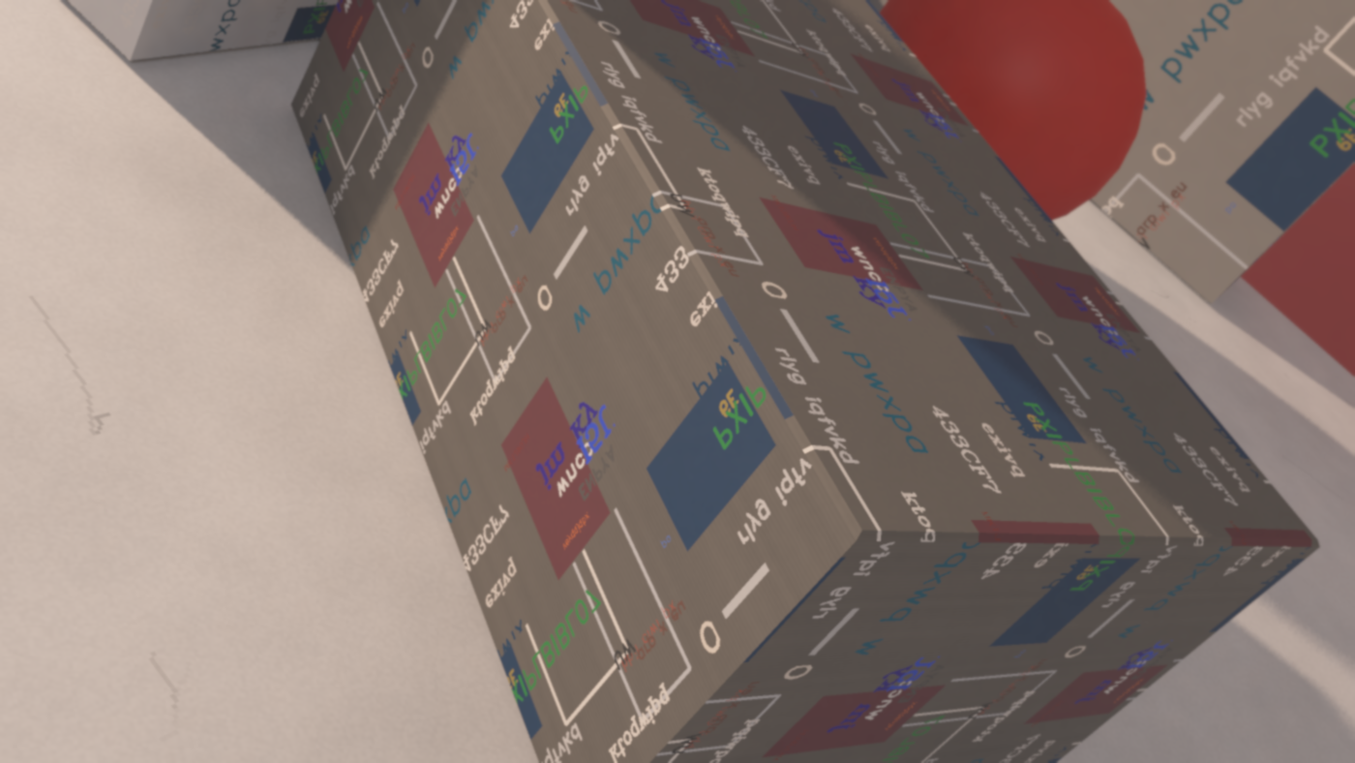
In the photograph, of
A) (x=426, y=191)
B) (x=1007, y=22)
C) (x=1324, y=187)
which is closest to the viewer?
(x=426, y=191)

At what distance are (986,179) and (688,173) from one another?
0.281 ft

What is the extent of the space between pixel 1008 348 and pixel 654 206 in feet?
0.193

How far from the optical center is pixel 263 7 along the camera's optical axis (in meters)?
0.263

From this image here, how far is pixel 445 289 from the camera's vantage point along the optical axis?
211 mm

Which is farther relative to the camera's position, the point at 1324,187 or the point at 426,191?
the point at 1324,187

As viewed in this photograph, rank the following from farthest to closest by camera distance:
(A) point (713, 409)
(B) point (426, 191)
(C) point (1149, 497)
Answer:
(B) point (426, 191) → (C) point (1149, 497) → (A) point (713, 409)

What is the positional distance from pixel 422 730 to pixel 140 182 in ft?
0.352

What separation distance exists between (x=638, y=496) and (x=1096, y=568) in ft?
0.198

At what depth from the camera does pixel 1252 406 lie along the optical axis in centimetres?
44.0

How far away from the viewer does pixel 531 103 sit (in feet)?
0.644

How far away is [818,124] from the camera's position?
0.220 meters

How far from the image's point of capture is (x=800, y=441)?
0.149 meters

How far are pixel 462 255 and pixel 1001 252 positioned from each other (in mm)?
88

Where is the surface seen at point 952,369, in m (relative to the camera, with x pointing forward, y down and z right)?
(0.181, -0.002, 0.037)

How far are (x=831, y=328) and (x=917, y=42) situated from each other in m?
0.219

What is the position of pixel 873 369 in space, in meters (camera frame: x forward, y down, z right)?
(0.169, -0.002, 0.024)

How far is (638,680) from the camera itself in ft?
0.547

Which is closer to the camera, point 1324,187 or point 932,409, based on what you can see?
point 932,409

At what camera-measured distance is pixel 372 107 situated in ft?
0.774

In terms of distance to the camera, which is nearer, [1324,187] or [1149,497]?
[1149,497]

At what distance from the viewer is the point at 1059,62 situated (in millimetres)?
356

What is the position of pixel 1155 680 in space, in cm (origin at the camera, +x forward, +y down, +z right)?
(22.6, 5.0, 8.0)
